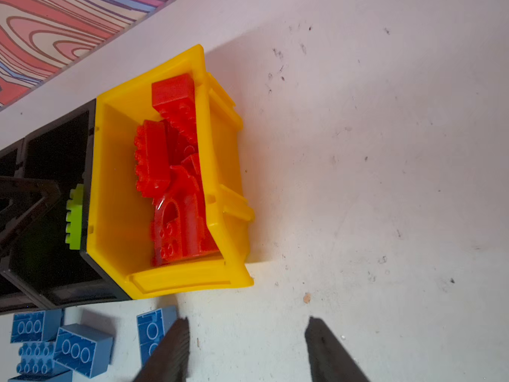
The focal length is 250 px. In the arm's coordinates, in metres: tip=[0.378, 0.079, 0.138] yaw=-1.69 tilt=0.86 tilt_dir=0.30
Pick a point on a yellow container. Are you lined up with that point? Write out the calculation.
Yellow container: at (119, 241)
Going straight down, the gripper lands at: (308, 299)
Offset right in the image ≈ -0.149 m
Offset up in the image ≈ 0.045 m
Image right, in the arm's axes = (cos(yaw), sin(yaw)) = (cos(-1.69), sin(-1.69)) = (-0.119, -0.993)
Image up, in the arm's axes = (-sin(yaw), cos(yaw)) = (0.993, -0.119)
Move = offset right · image right + offset up · image up = -0.149 · (-0.119, -0.993) + 0.045 · (0.993, -0.119) = (0.062, 0.143) m
Target = tip + move = (0.378, 0.079) + (0.062, 0.143) = (0.440, 0.222) m
Distance to move = √(0.062² + 0.143²) = 0.156 m
Lined up (within 0.02 m)? 0.156 ≥ 0.02, so no
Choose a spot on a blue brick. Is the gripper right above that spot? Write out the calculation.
Blue brick: at (84, 345)
Going straight down, the gripper lands at: (308, 299)
Offset right in the image ≈ -0.233 m
Offset up in the image ≈ -0.048 m
Image right, in the arm's axes = (cos(yaw), sin(yaw)) = (cos(-1.69), sin(-1.69)) = (-0.119, -0.993)
Image up, in the arm's axes = (-sin(yaw), cos(yaw)) = (0.993, -0.119)
Move = offset right · image right + offset up · image up = -0.233 · (-0.119, -0.993) + (-0.048) · (0.993, -0.119) = (-0.020, 0.237) m
Target = tip + move = (0.378, 0.079) + (-0.020, 0.237) = (0.358, 0.316) m
Distance to move = √((-0.020)² + 0.237²) = 0.238 m
Lined up (within 0.02 m)? 0.238 ≥ 0.02, so no
